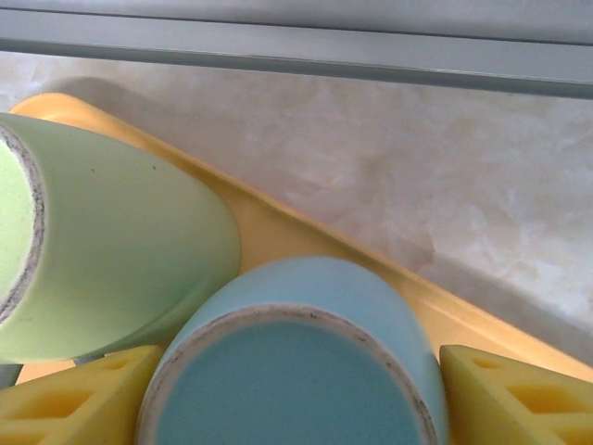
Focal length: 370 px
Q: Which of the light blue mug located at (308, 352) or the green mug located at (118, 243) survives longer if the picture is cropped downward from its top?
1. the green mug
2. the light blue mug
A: 2
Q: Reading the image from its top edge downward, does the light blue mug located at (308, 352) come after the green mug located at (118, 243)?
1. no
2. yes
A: 2
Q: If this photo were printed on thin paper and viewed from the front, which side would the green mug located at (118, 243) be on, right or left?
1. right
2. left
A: 2
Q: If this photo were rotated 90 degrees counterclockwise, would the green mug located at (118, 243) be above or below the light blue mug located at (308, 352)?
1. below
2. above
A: 1
